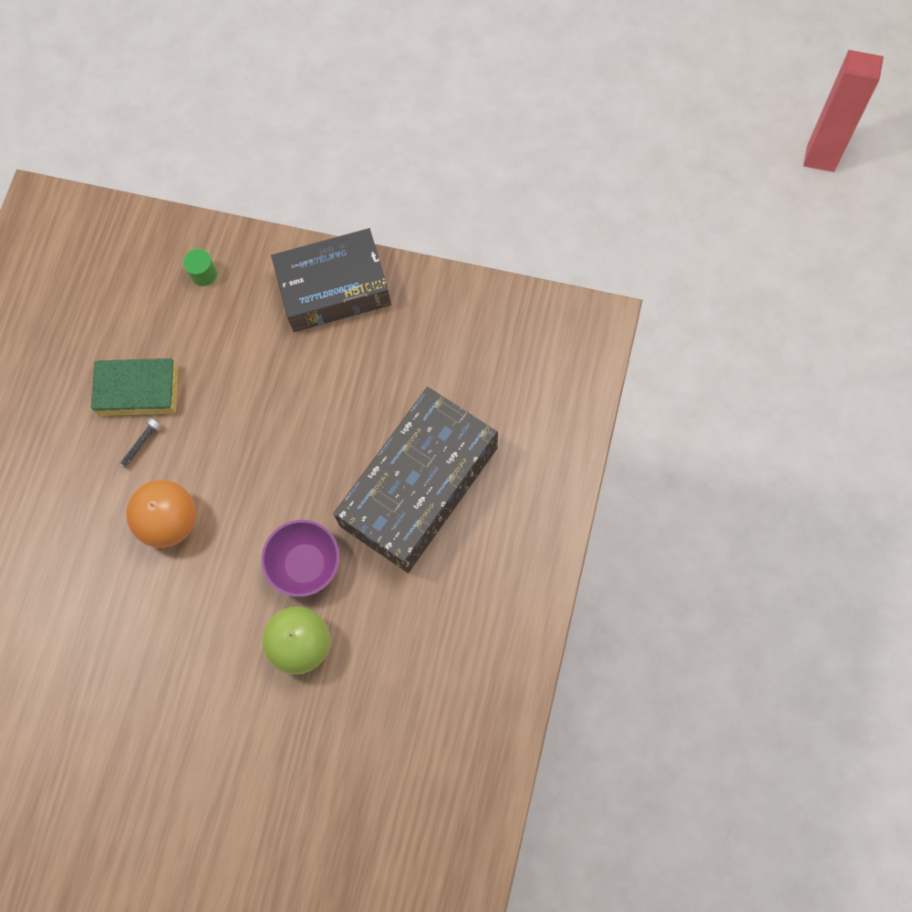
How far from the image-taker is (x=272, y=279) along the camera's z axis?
145.2cm

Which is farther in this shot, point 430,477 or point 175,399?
point 175,399

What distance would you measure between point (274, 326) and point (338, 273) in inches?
4.01

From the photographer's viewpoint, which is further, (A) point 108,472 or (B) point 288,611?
(A) point 108,472

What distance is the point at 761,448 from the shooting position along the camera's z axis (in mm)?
2299

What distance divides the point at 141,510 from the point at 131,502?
0.064 ft

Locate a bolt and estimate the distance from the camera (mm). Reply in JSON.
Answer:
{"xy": [140, 440], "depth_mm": 1384}

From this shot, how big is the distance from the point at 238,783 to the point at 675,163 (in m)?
1.667

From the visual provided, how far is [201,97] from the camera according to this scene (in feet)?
8.452

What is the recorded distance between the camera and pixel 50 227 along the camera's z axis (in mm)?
1484

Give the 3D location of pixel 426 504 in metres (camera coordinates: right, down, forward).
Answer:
(-0.031, 0.052, 1.300)

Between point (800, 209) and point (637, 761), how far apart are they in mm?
1133

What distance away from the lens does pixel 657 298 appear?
2398mm

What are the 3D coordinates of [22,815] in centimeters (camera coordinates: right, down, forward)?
(-45.3, 37.6, 127.9)

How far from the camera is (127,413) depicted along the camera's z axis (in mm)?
1401

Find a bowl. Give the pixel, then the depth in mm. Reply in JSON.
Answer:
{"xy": [300, 558], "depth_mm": 1345}

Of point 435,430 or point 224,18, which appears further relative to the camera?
point 224,18

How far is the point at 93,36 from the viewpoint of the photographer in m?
2.632

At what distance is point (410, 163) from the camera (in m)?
2.509
